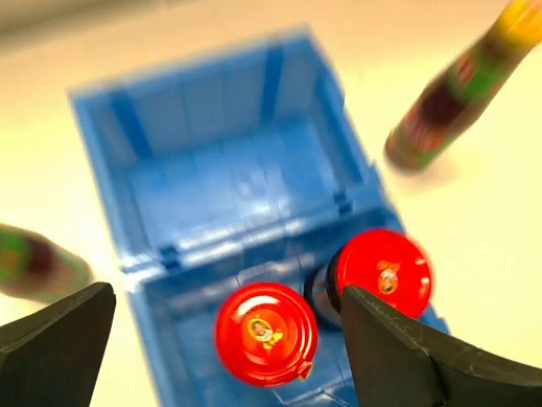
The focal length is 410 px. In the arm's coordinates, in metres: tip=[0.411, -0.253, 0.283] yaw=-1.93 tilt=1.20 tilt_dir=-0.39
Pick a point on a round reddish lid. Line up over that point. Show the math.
Round reddish lid: at (266, 326)
Where the gripper would land: (221, 330)
Offset right in the picture ~ 0.029 m
Offset up in the picture ~ 0.002 m
Picture right, in the arm's axes = (cos(yaw), sin(yaw)) = (cos(-1.93), sin(-1.93)) = (-0.352, -0.936)
Picture up, in the arm's axes = (-sin(yaw), cos(yaw)) = (0.936, -0.352)
Move = offset right * picture right + offset up * picture up = 0.029 * (-0.352, -0.936) + 0.002 * (0.936, -0.352) = (-0.008, -0.028) m
New position = tip + move = (0.411, -0.253) + (-0.008, -0.028) = (0.403, -0.281) m
Length of the move = sqrt((-0.008)**2 + (-0.028)**2) = 0.029 m
Lined up before moving (within 0.02 m)? 0.029 >= 0.02, so no
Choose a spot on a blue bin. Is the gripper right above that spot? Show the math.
Blue bin: at (237, 178)
Where the gripper would land: (221, 330)
Offset right in the picture ~ 0.015 m
Offset up in the picture ~ 0.172 m
Picture right, in the arm's axes = (cos(yaw), sin(yaw)) = (cos(-1.93), sin(-1.93)) = (-0.352, -0.936)
Picture up, in the arm's axes = (-sin(yaw), cos(yaw)) = (0.936, -0.352)
Move = offset right * picture right + offset up * picture up = 0.015 * (-0.352, -0.936) + 0.172 * (0.936, -0.352) = (0.156, -0.075) m
New position = tip + move = (0.411, -0.253) + (0.156, -0.075) = (0.567, -0.328) m
Length of the move = sqrt(0.156**2 + (-0.075)**2) = 0.173 m
Lined up (within 0.02 m)? 0.173 >= 0.02, so no
